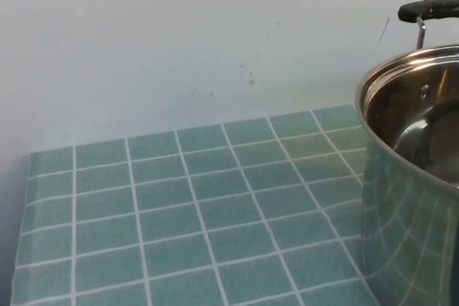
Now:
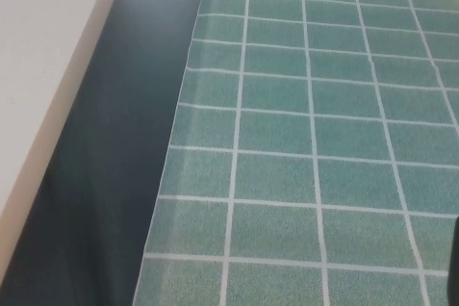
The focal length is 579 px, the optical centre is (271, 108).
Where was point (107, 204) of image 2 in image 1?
out of view
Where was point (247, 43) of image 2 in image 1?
[77, 255]
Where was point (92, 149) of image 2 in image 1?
out of view
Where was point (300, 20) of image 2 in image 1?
[132, 211]
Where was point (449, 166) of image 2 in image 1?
out of view
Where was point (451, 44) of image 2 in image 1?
[281, 198]
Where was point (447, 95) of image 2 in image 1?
[284, 258]
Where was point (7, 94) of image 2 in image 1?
out of view
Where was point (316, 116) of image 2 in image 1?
out of view
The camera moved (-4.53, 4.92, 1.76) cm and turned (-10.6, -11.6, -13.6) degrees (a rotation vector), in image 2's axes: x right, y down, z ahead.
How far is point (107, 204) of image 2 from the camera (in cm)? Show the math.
In image 1: out of view, so can't triangulate
Depth by eye: about 76.4 cm
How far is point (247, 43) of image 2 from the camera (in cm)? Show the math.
In image 1: (77, 255)
Lens distortion: small
Corrected for the turn = (77, 255) rotated by (10.6, 11.6, 13.6) degrees = (188, 109)
Disparity in y = 109 - 43 = 66 px
Pixels from centre = 109 - 108 = 1 px
Depth = (focal length * move down - pixels from centre * move ahead) / disparity = (579 * 4.92 - 1 * 1.76) / 66 = (2848.68 - 1.76) / 66 = 2846.92 / 66 = 43.1 cm
